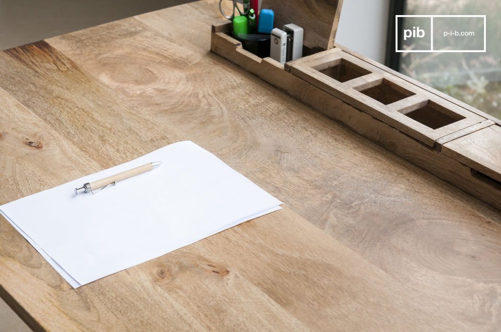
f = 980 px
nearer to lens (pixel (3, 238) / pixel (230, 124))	pixel (3, 238)
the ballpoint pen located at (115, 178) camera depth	4.3 ft
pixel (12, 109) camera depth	4.9 ft
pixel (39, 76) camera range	5.2 ft
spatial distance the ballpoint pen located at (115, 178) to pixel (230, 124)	0.7 ft
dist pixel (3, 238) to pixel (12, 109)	1.0 ft
